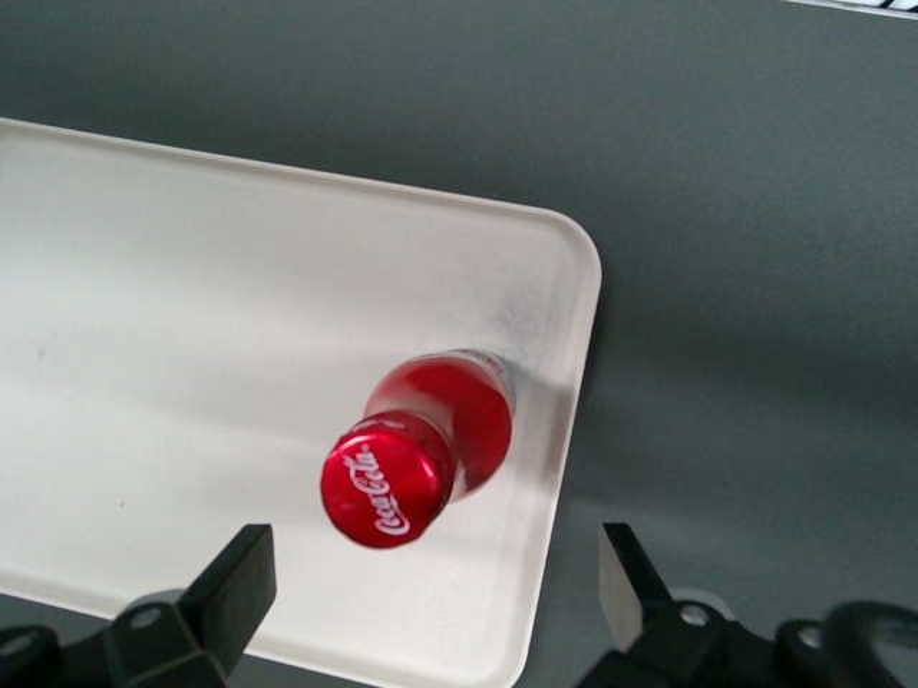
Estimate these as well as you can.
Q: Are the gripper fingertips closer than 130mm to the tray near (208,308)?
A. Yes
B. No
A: B
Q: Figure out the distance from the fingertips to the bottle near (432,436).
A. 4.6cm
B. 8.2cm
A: A
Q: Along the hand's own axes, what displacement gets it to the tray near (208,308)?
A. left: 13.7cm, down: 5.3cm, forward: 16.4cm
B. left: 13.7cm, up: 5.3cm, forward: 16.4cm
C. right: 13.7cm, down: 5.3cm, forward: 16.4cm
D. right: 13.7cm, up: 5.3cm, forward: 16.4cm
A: B
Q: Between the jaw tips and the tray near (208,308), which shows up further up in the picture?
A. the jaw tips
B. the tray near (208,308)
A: B
